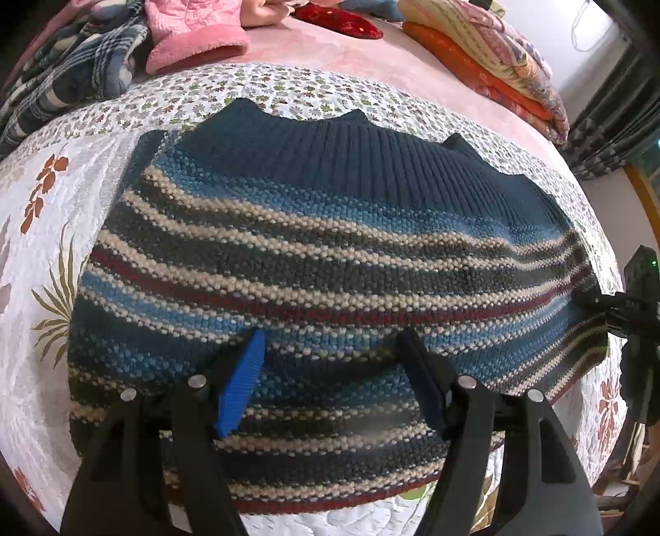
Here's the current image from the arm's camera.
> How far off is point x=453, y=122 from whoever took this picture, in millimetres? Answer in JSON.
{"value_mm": 302}
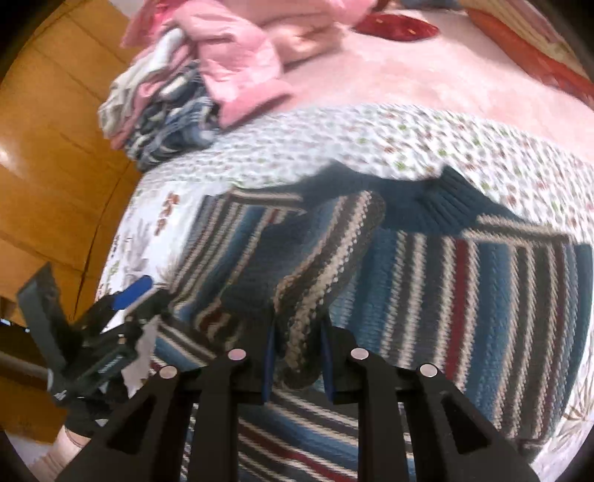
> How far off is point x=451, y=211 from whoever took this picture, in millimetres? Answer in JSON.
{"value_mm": 168}
